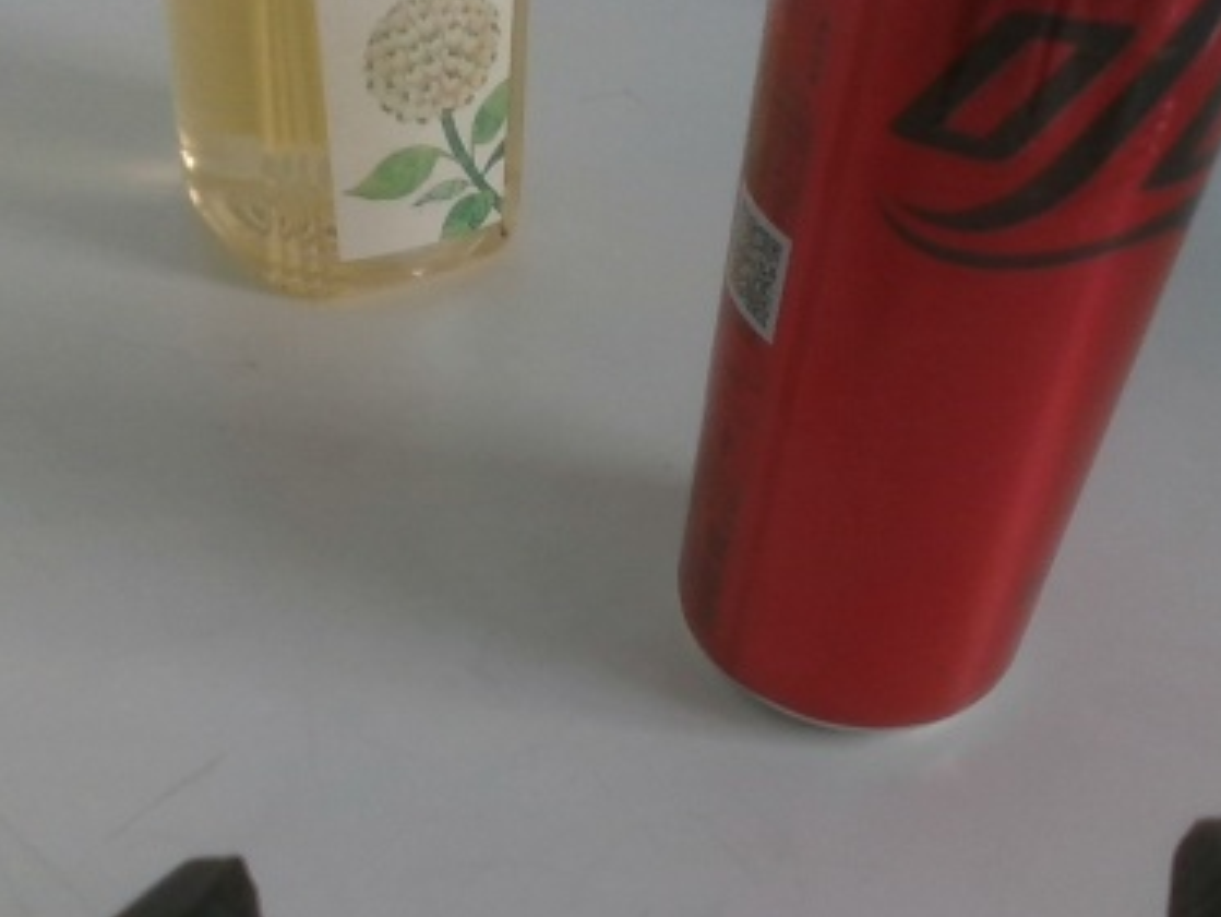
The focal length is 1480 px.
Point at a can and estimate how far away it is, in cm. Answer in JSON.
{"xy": [957, 342], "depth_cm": 18.3}
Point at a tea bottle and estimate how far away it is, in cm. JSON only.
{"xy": [351, 145], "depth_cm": 28.7}
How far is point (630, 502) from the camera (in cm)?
27.1
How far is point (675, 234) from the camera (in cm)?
34.2
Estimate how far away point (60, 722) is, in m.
0.221
